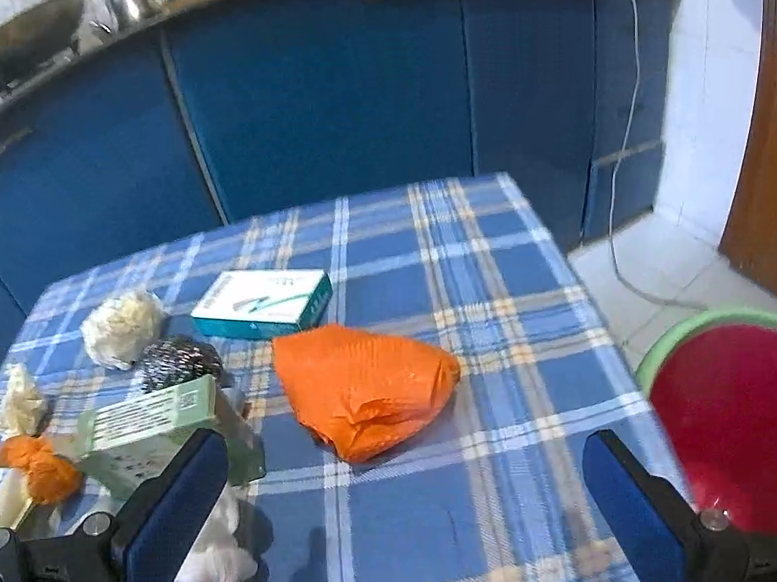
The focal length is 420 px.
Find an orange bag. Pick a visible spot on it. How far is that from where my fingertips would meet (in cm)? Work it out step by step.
Where the fingertips would meet: at (412, 426), depth ≈ 12.9 cm
Orange bag: at (364, 385), depth ≈ 18.5 cm
Ahead = object depth − fingertip depth = 18.5 − 12.9 = 5.6 cm
Right of the fingertips ≈ -2.1 cm
Down from the fingertips ≈ -0.3 cm
Straight-line distance = √(ahead² + right² + down²) = √(5.6² + (-2.1)² + (-0.3)²) = 6.0 cm
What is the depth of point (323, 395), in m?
0.183
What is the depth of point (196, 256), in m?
0.351
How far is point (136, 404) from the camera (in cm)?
16.2
